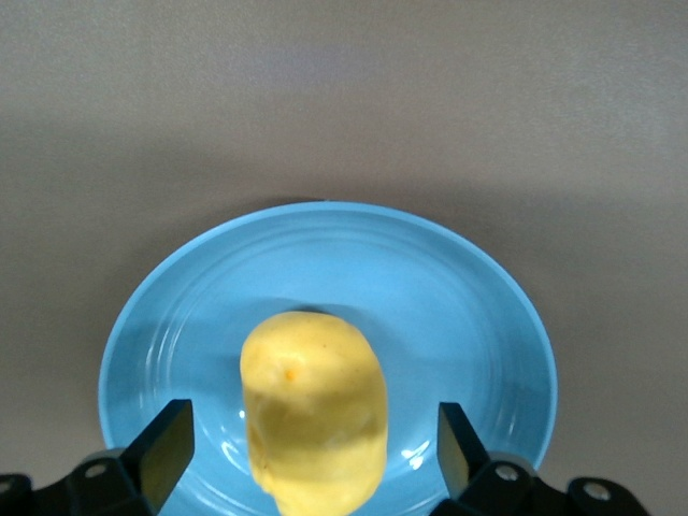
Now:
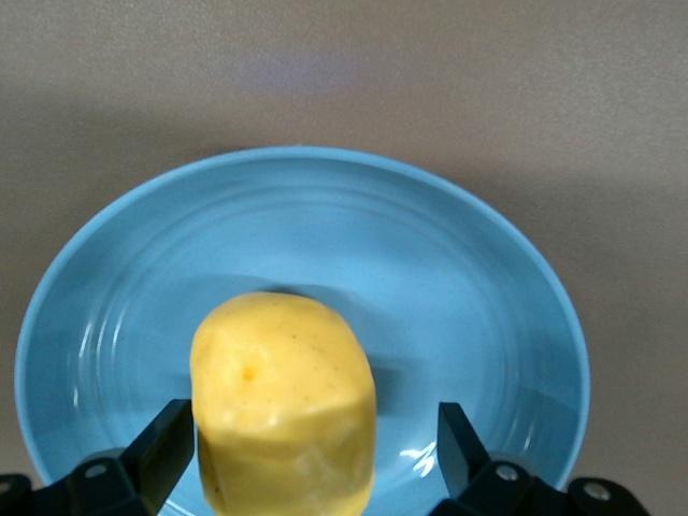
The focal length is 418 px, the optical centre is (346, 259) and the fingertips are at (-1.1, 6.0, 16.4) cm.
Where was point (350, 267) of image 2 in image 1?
[364, 289]
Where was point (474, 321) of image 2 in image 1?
[464, 330]
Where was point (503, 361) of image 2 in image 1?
[489, 361]
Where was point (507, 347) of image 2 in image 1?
[492, 350]
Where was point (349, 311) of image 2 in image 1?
[364, 324]
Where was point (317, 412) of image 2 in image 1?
[343, 403]
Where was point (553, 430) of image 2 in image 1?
[530, 417]
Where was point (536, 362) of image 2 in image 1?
[515, 362]
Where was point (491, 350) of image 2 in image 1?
[479, 353]
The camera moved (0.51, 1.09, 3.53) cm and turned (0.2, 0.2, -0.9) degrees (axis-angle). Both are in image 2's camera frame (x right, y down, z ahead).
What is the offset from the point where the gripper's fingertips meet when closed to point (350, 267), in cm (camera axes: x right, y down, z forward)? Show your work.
In image 1: (364, 289)
Lens distortion: small
With the camera's turn undone = (364, 289) rotated by (-0.2, -0.2, 0.9) degrees = (362, 291)
Disparity in y = 291 - 267 = 24 px
Pixels from centre = 291 - 259 = 32 px
Depth = (focal length · move down - pixels from centre · move ahead) / disparity = (418 · 1.09 - 32 · 3.53) / 24 = (455.62 - 112.96) / 24 = 342.66 / 24 = 14.3 cm
Right of the camera = (x - centre x) · depth / focal length = (350 - 346) · 14.3 / 418 = 0.1 cm
Down from the camera = (y - centre y) · depth / focal length = (267 - 259) · 14.3 / 418 = 0.3 cm
Offset = (right, down, depth) - fingertips = (0.1, 0.3, 14.3) - (-1.1, 6.0, 16.4) = (1.2, -5.7, -2.1) cm
Would closing now pinch that exact spot? no
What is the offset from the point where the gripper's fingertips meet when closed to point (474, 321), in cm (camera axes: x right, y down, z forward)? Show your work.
In image 1: (464, 330)
Lens distortion: small
With the camera's turn undone = (464, 330) rotated by (-0.2, -0.2, 0.9) degrees = (461, 333)
Disparity in x = 461 - 474 = -13 px
Pixels from centre = 461 - 346 = 115 px
Depth = (focal length · move right - pixels from centre · move ahead) / disparity = (418 · 0.51 - 115 · 3.53) / (-13) = (213.18 - 405.95) / (-13) = -192.77 / (-13) = 14.8 cm
Right of the camera = (x - centre x) · depth / focal length = (474 - 346) · 14.8 / 418 = 4.5 cm
Down from the camera = (y - centre y) · depth / focal length = (321 - 259) · 14.8 / 418 = 2.2 cm
Offset = (right, down, depth) - fingertips = (4.5, 2.2, 14.8) - (-1.1, 6.0, 16.4) = (5.6, -3.8, -1.6) cm
Would closing now pinch that exact spot? no
